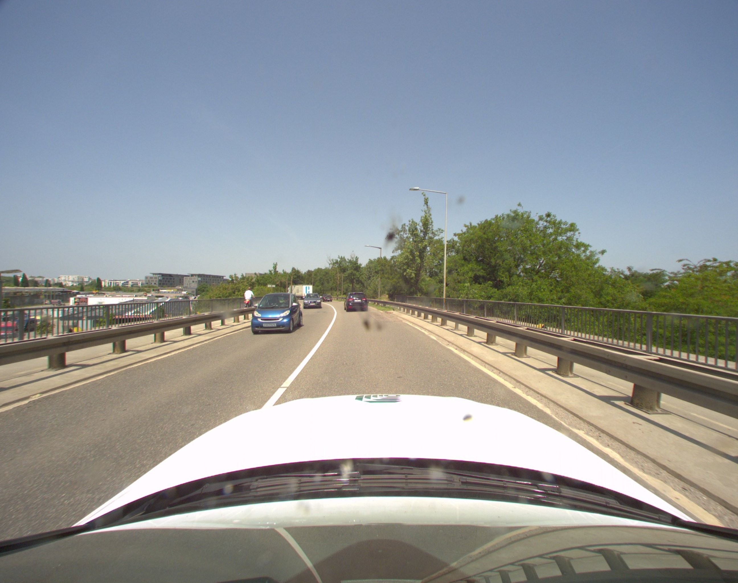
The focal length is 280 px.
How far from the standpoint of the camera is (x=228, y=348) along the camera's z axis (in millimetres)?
7635

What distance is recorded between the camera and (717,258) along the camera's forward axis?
24.3 meters

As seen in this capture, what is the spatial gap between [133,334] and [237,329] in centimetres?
476

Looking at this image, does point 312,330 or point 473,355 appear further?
point 312,330

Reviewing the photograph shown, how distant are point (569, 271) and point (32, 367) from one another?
23.5 m

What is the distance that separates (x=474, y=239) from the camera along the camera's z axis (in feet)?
69.9

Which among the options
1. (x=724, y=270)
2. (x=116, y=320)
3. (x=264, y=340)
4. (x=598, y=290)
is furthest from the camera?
(x=724, y=270)

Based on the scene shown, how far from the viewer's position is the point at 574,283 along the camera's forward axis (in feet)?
59.9

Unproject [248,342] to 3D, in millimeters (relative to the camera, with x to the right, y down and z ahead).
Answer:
(-3969, 1632, 8751)

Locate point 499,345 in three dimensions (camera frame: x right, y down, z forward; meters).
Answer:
(3.19, 1.40, 7.03)

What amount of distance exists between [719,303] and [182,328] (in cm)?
3297

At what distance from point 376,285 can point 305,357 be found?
1900 inches

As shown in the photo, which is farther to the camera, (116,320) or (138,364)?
(116,320)

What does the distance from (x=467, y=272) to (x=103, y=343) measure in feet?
63.8

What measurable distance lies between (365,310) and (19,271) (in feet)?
67.6

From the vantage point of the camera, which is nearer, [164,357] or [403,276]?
[164,357]

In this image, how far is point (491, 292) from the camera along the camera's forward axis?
18.8m

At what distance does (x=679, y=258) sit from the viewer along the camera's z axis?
86.7ft

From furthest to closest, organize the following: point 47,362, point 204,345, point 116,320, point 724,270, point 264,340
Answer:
point 724,270 → point 116,320 → point 264,340 → point 204,345 → point 47,362

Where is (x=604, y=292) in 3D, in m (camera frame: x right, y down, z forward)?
(15.31, 0.19, 18.37)

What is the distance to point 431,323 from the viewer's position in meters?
12.0

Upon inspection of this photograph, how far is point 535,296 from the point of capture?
1831 centimetres

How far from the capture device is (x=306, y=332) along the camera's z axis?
10429 mm
